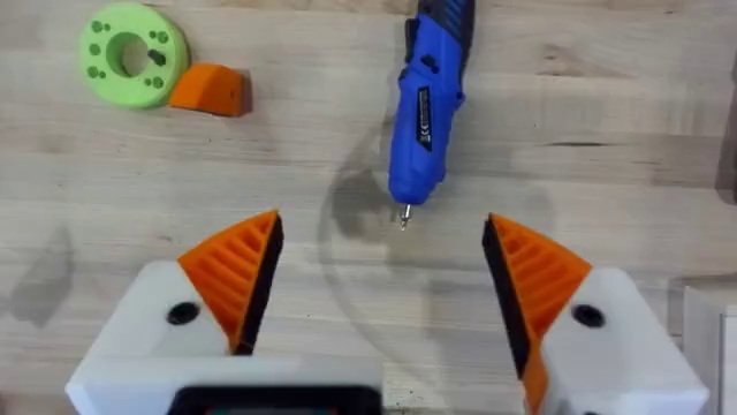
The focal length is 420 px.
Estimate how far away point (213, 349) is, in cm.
12.0
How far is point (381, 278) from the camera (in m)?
0.397
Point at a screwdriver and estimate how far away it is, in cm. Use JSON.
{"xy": [439, 32], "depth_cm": 33.1}
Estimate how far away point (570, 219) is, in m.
0.382
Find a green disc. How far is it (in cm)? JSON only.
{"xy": [127, 22], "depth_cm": 35.7}
